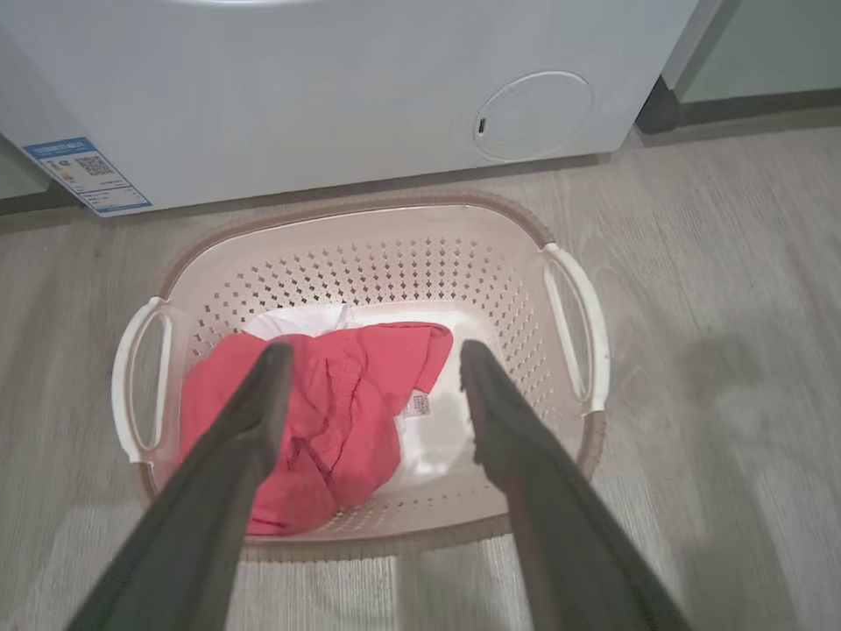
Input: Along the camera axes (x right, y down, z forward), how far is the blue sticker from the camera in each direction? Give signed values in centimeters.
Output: [-30.8, -12.9, 42.9]
